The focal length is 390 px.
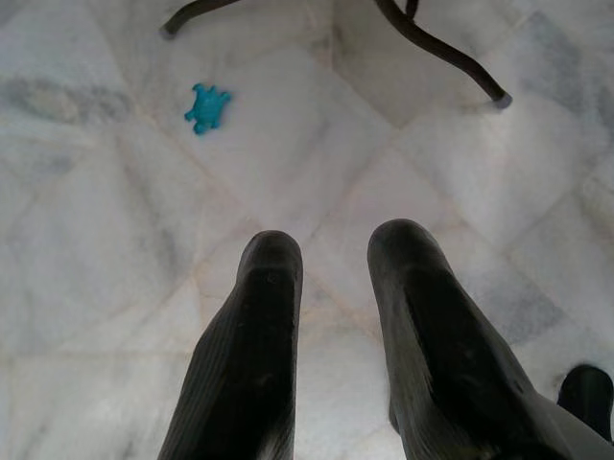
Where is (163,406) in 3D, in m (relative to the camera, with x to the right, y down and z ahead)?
(-0.248, 0.303, 0.668)

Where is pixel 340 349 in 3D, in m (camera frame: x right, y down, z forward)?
(0.053, 0.198, 0.649)

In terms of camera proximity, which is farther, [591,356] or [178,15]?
[178,15]

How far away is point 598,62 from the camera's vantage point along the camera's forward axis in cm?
67.4

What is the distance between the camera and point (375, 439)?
63.0cm

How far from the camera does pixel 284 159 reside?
0.697 m

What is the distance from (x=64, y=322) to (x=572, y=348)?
2.841 feet

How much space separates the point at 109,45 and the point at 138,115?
170mm

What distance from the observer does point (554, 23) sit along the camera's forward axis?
0.690 meters

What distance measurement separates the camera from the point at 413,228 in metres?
0.096

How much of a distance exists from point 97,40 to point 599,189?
0.968 meters

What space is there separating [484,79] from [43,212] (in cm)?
80.9

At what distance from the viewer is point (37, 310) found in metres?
0.709

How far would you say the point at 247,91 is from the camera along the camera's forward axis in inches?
28.39

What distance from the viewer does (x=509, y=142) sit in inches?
26.21

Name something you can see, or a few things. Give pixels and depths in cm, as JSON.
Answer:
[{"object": "marble floor", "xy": [115, 192], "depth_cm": 72.1}]

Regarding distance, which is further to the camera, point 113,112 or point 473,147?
point 113,112

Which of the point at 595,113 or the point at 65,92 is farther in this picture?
the point at 65,92
